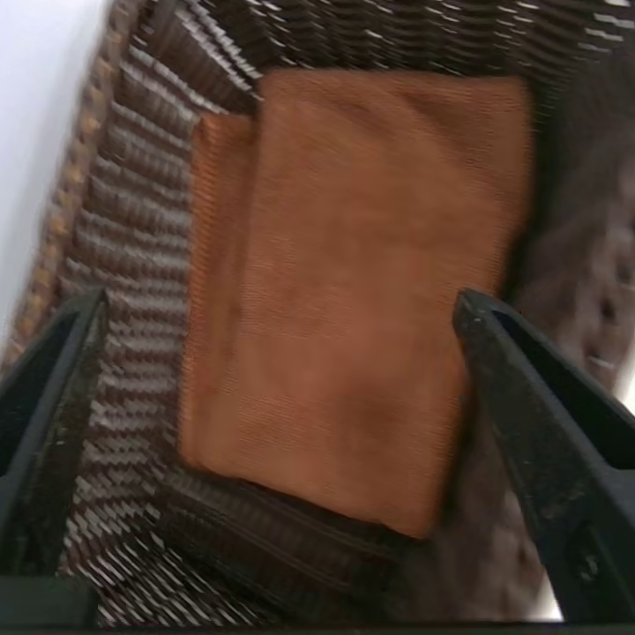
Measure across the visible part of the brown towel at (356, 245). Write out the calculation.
Physical size ~ 18.1 cm
Edges: (342, 513), (366, 73)
Size in pixels = sqrt((366 - 342)**2 + (513 - 73)**2) = 441 px
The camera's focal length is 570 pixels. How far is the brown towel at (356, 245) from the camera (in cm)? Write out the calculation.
Distance from the camera = focal length * physical size / size in pixels = 570 * 18.1 / 441 = 23.4 cm
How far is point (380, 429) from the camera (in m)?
0.234
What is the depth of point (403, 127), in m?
0.222
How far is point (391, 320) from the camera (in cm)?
23.1
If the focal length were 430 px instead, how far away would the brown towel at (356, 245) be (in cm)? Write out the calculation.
Distance from the camera = focal length * physical size / size in pixels = 430 * 18.1 / 441 = 17.6 cm
